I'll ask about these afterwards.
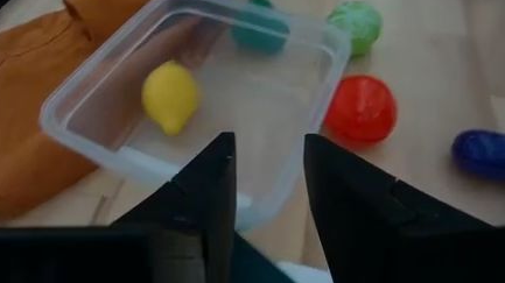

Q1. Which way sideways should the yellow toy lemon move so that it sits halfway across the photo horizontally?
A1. Right.

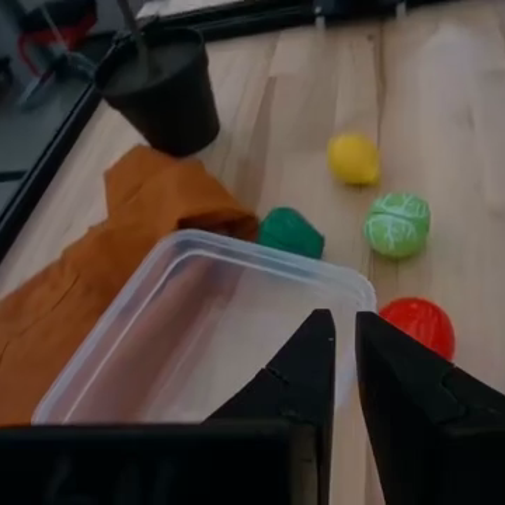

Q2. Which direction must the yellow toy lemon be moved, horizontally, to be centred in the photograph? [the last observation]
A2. Left.

